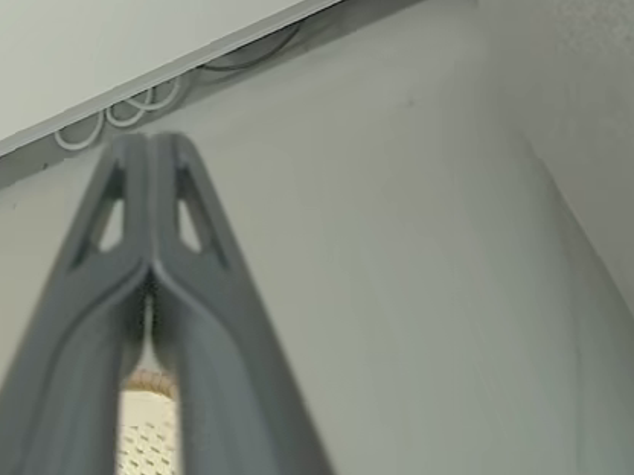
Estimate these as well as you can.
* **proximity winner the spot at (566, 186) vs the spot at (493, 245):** spot at (566, 186)
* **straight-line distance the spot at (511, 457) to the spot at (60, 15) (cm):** 54.3
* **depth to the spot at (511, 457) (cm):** 54.2
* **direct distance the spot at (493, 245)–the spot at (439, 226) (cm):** 4.6
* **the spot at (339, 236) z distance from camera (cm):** 68.3
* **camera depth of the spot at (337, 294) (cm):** 65.2
